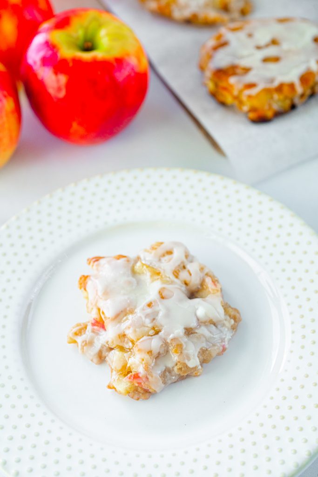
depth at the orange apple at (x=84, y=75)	49 centimeters
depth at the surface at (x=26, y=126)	55 centimeters
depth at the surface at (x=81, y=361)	42 centimeters
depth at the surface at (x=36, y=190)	52 centimeters
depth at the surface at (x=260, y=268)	45 centimeters
